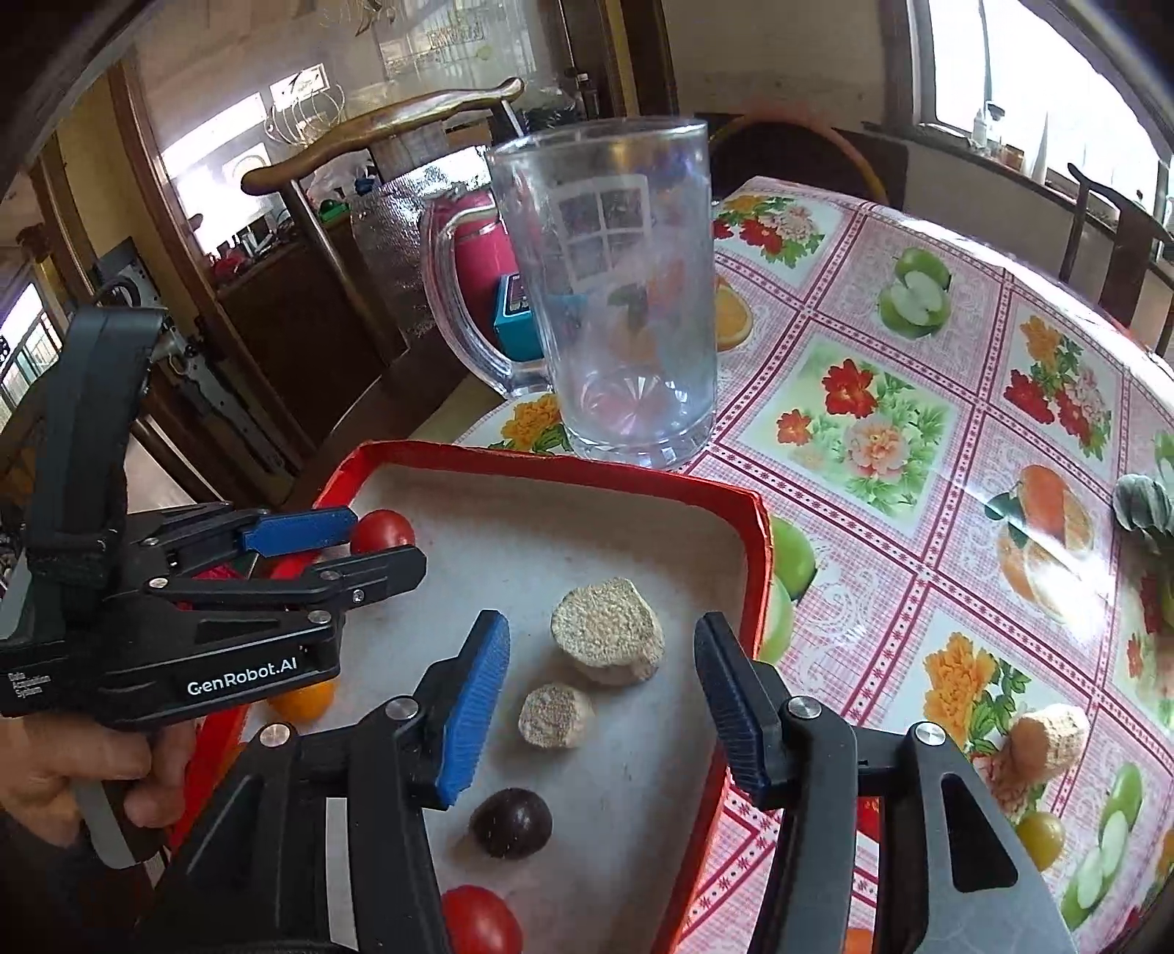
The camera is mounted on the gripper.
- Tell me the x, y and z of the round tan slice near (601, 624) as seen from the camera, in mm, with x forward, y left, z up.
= (140, -1, -38)
